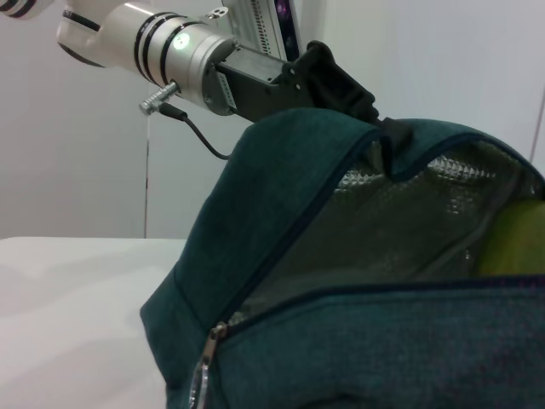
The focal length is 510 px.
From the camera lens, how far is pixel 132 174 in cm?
147.1

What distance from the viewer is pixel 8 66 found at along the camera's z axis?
4.310 feet

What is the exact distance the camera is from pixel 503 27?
0.595 m

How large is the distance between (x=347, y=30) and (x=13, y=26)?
2.773 ft

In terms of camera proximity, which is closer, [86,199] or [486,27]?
[486,27]

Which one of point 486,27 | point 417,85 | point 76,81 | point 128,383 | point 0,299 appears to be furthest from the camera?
point 76,81

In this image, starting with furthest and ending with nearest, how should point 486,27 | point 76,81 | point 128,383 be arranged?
point 76,81 → point 486,27 → point 128,383

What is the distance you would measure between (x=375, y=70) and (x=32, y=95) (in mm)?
925

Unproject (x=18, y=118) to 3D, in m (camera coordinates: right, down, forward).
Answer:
(-0.678, -0.228, 1.360)

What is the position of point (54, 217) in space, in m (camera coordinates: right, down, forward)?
(-0.630, 0.032, 1.468)

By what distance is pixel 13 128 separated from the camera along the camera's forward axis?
4.481 feet

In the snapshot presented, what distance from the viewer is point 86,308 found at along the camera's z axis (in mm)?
507

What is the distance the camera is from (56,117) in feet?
4.515

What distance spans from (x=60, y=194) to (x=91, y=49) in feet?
3.590

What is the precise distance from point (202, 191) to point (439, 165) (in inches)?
48.86

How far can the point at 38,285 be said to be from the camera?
0.534 meters

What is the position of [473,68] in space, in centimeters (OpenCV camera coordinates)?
(24.1, -17.0, 64.4)

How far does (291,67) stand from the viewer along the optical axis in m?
0.299

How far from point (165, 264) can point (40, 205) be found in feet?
3.214

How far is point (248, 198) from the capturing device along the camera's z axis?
23.8 centimetres

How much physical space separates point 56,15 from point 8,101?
0.256 meters

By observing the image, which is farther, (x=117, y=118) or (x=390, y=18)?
(x=117, y=118)

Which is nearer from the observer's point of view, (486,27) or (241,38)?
(241,38)
